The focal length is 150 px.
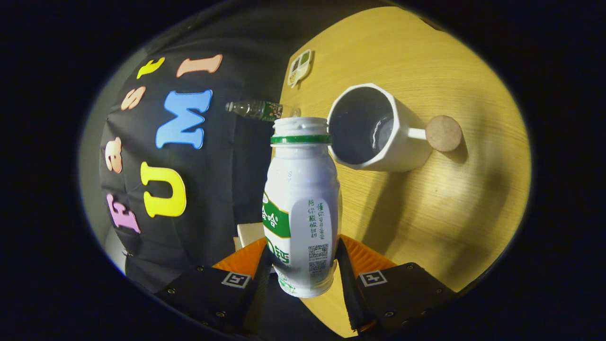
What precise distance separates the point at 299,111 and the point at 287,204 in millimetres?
408

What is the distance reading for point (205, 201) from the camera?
622 millimetres

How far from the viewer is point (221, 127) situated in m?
0.625

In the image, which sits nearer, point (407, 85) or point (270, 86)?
point (407, 85)

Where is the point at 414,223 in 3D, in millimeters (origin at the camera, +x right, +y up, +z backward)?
(121, -61, -139)

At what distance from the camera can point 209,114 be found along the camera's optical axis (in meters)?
0.587

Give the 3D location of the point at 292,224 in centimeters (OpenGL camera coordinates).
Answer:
(-0.9, -3.2, -8.6)

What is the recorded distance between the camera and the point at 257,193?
735mm

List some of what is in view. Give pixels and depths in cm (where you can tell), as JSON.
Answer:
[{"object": "wooden table", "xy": [450, 199]}, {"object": "white juice bottle", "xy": [302, 199], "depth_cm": 8.4}, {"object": "white mug", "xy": [374, 130]}, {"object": "small white card", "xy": [299, 67], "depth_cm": 41.2}, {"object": "round cork coaster", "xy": [443, 133]}, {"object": "clear plastic water bottle", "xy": [258, 110]}]

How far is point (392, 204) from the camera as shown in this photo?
16.9 centimetres

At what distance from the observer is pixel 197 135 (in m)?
0.576

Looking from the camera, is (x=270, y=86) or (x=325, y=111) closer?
(x=325, y=111)

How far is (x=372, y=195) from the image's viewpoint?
0.659ft

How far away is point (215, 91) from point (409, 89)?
83.8 centimetres

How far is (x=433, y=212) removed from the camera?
0.119 metres

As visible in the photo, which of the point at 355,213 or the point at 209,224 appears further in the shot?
the point at 209,224

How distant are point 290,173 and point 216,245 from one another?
850 mm

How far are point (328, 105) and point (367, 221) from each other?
0.271 m
